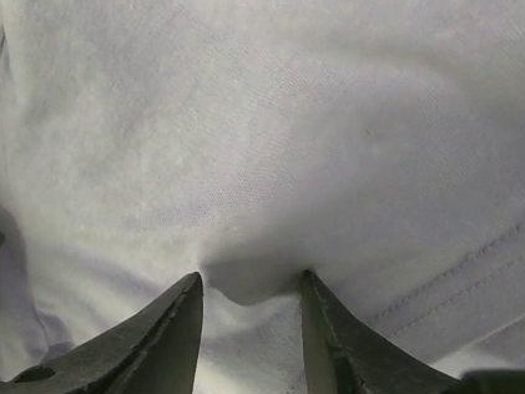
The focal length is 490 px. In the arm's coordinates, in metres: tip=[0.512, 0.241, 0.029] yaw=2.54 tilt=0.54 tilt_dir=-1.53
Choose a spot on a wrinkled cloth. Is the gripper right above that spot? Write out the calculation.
Wrinkled cloth: at (409, 115)
Spot straight below the gripper: (256, 276)
Gap right in the image ≈ 0.041 m
Gap up in the image ≈ 0.054 m
Image right, in the arm's axes = (cos(yaw), sin(yaw)) = (cos(2.54), sin(2.54)) = (-0.824, 0.566)
Image up, in the arm's axes = (-sin(yaw), cos(yaw)) = (-0.566, -0.824)
Move = gap right × image right + gap up × image up = 0.041 × (-0.824, 0.566) + 0.054 × (-0.566, -0.824) = (-0.064, -0.021) m
Target = tip + move = (0.512, 0.241) + (-0.064, -0.021) = (0.448, 0.220) m
Length of the move = √((-0.064)² + (-0.021)²) = 0.067 m
Lined up (within 0.02 m)? 0.067 ≥ 0.02, so no
